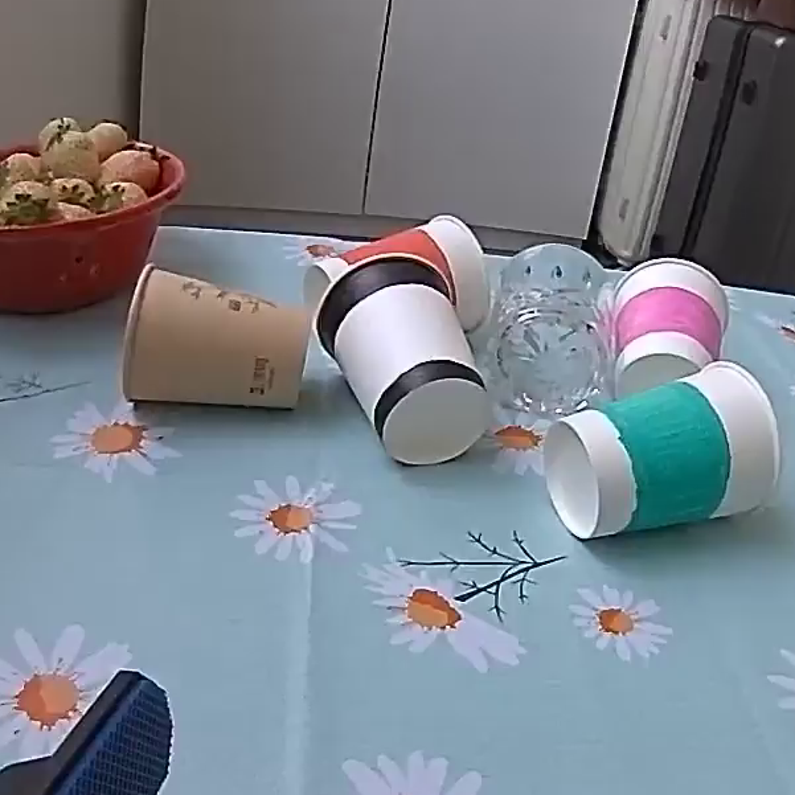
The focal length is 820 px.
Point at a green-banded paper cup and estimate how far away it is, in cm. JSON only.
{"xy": [692, 447], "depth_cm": 34.5}
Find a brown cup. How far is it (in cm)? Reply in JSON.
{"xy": [200, 340], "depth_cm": 36.2}
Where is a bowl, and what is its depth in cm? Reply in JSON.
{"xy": [68, 262], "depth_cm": 41.9}
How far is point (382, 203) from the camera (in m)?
1.70
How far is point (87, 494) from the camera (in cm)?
32.9
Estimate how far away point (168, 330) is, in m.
0.35
